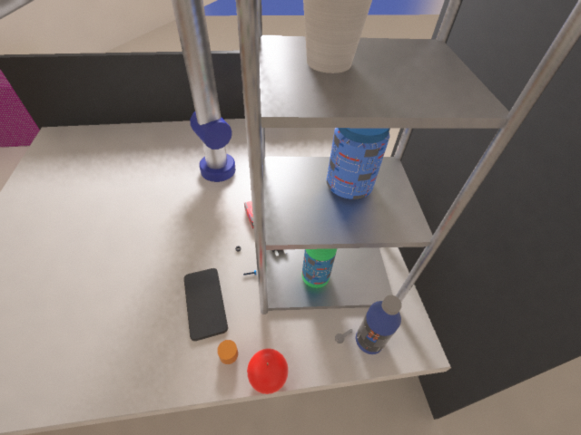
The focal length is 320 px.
Query: Answer this for the image: the phone seen at (204, 304) closer to the camera than point (316, 227)?
Result: No
Query: Is point (201, 309) or the bottle seen at (379, 324) the nearer one?
Result: The bottle seen at (379, 324)
Query: Is point (279, 283) located more distant from the camera compared to the jar seen at (356, 160)?
Result: Yes
Query: Next: depth of point (313, 287) minus depth of the cylinder seen at (227, 352). Report lengths in centimetres.
Result: 11.5 cm
Query: For this image, determine the depth of point (504, 94). Report lengths in centimetres.
Result: 79.5 cm
Query: depth check: point (410, 253) beyond point (3, 178)?
Result: No
Query: Find the real distance, not the image one, between the bottle seen at (379, 324) and the jar seen at (356, 160). Report lengths in centimetres.
Result: 28.5 cm
